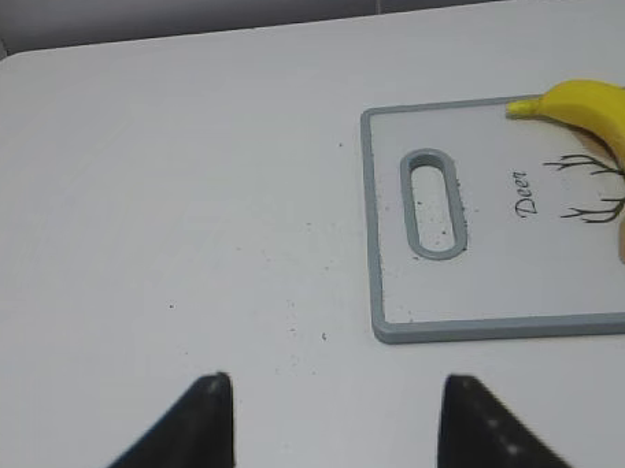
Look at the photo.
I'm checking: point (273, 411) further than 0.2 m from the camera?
yes
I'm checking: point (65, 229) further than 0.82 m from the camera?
no
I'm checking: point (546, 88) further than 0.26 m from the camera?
yes
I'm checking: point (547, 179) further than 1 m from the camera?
no
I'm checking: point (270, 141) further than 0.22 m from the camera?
yes
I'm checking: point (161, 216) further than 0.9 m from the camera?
no
